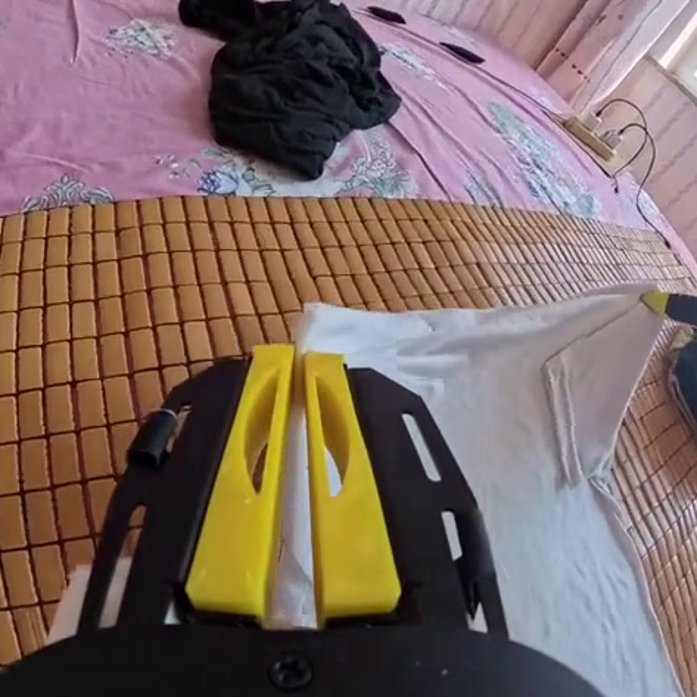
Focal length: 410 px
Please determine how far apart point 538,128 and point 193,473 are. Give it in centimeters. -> 115.3 cm
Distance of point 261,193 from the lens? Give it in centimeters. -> 42.8 cm
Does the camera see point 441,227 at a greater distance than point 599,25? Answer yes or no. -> no
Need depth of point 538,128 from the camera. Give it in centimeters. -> 92.1 cm
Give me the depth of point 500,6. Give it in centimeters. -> 126.0 cm
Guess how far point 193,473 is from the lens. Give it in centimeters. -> 7.6 cm
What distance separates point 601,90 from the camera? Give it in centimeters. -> 132.5 cm
